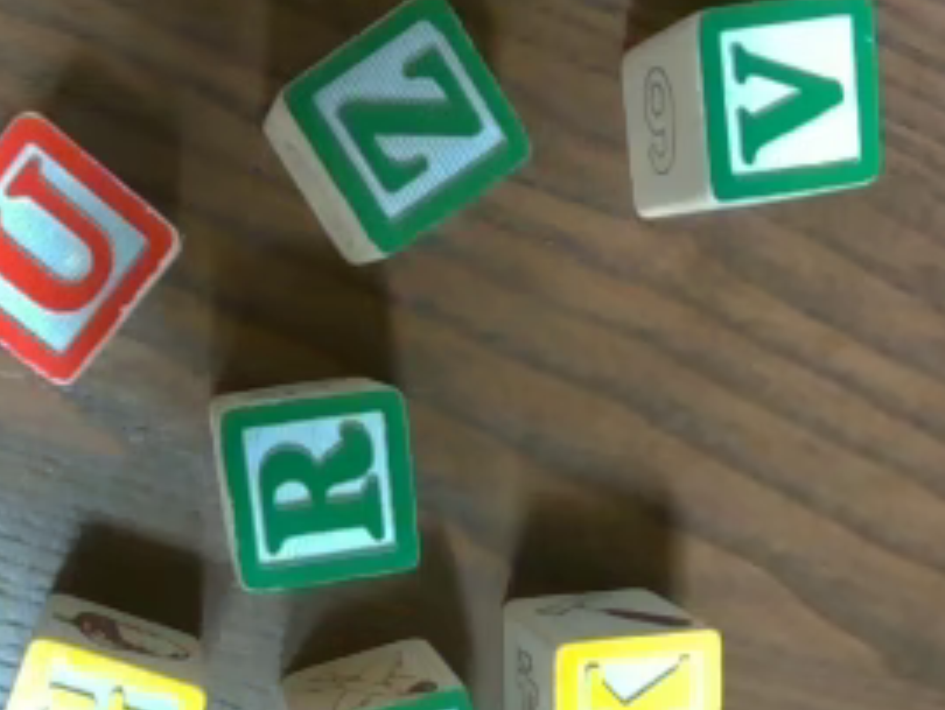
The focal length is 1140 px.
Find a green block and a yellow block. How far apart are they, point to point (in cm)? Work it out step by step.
Green block: at (316, 442), depth ~ 18.0 cm
Yellow block: at (635, 683), depth ~ 19.5 cm
Difference in the image plane ~ 6.8 cm
Depth difference = 19.5 - 18.0 = 1.5 cm
Straight-line distance = sqrt(difference in the image plane**2 + depth difference**2) = sqrt(6.8**2 + 1.5**2) = 7.0 cm
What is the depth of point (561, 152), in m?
0.207
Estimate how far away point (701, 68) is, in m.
0.178
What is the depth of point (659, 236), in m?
0.212
